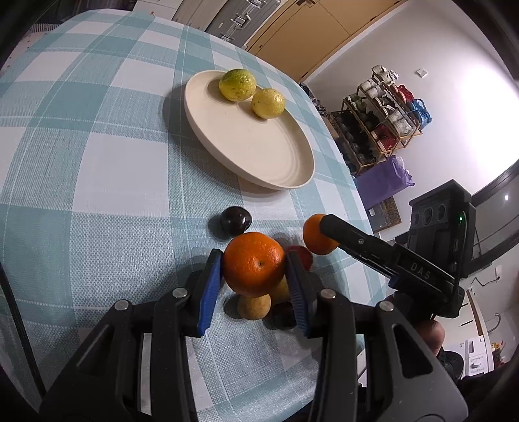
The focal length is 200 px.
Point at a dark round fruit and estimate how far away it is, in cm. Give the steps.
Location: (235, 220)
Edge pixels: (223, 231), (245, 209)
Size in the image = √((245 − 223)² + (231 − 209)²) = 31 px
Physical size ≈ 2.7 cm
Distance = focal length × physical size / size in the image = 200 × 2.7 / 31 = 17.4 cm
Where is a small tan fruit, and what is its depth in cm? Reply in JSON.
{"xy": [251, 308], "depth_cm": 14.1}
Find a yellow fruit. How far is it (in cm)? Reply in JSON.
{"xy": [236, 85], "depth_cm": 24.4}
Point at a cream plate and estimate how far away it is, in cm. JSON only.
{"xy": [271, 153], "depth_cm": 28.0}
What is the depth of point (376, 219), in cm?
161.5
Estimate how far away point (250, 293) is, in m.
0.113
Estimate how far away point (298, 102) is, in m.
0.505
